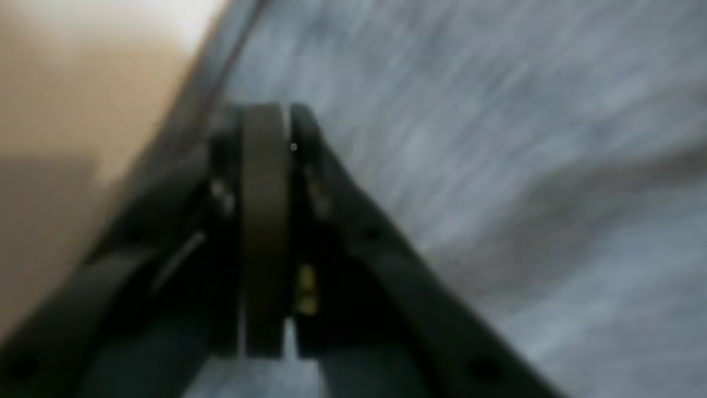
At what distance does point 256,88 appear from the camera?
0.16 m

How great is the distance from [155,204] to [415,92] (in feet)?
0.29

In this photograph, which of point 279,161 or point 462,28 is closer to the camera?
point 279,161

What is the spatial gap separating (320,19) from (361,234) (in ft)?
0.29

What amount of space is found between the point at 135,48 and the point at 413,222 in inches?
3.45

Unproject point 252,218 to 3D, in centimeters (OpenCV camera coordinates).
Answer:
(-1.7, 0.3, 9.8)

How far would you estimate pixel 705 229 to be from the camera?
16.6 centimetres

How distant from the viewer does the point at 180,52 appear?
0.502 feet

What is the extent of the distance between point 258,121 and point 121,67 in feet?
0.20

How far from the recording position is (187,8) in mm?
152

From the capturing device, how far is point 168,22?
15.2 cm

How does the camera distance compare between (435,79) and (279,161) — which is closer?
(279,161)

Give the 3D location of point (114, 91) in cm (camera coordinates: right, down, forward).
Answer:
(-6.5, -2.9, 15.2)

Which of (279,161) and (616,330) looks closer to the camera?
(279,161)

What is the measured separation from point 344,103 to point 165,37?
0.05 m

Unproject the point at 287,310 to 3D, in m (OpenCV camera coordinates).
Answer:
(-0.012, 0.019, 0.102)

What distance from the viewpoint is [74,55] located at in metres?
0.15

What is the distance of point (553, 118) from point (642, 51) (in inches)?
1.08

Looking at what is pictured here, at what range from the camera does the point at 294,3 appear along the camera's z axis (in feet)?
0.51

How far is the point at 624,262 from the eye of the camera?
0.541 ft

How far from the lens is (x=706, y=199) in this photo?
16.6 centimetres
